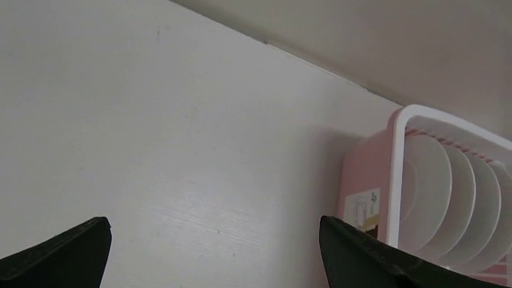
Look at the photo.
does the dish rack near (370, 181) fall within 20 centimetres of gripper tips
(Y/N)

N

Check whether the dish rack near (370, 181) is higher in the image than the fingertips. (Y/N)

Y

